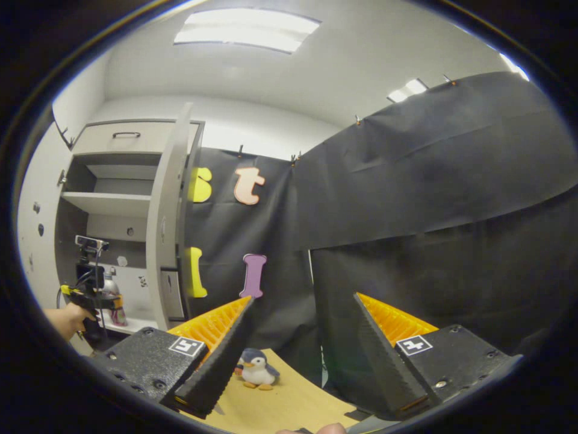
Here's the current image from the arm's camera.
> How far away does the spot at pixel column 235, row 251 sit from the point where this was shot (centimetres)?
106.6 cm.
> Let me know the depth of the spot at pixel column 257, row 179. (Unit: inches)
The spot at pixel column 257, row 179 sits about 49.9 in away.
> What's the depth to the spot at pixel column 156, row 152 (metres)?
Estimated at 0.486 m.
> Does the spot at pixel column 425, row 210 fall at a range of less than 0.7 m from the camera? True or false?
True.
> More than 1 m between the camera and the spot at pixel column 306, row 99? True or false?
True.
